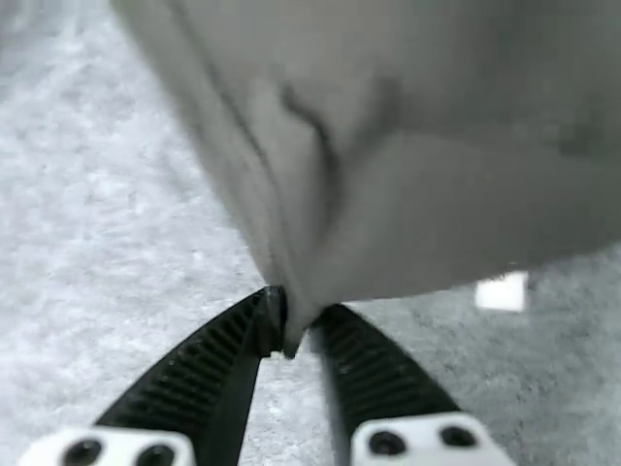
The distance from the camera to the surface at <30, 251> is 16.9 centimeters.
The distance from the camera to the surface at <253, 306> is 12.0 centimeters.
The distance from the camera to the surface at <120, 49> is 15.2 centimeters.
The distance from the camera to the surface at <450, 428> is 7.6 centimeters.
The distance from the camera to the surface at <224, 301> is 17.2 centimeters.
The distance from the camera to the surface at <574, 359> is 17.3 centimeters.
